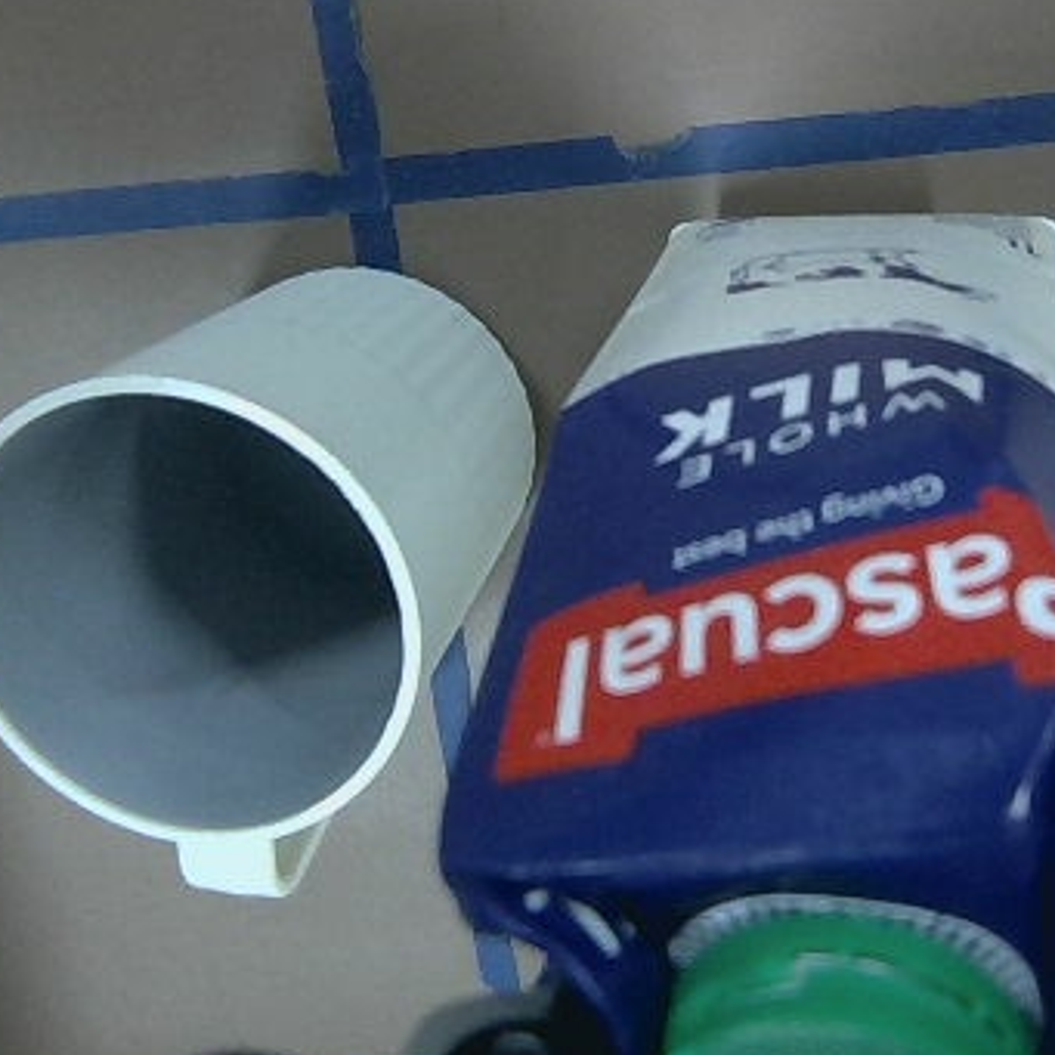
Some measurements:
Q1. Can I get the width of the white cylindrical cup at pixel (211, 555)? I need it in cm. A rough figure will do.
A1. 7

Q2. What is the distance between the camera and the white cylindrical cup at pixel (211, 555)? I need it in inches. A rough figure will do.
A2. 12

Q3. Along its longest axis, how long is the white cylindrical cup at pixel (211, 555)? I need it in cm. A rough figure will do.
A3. 12

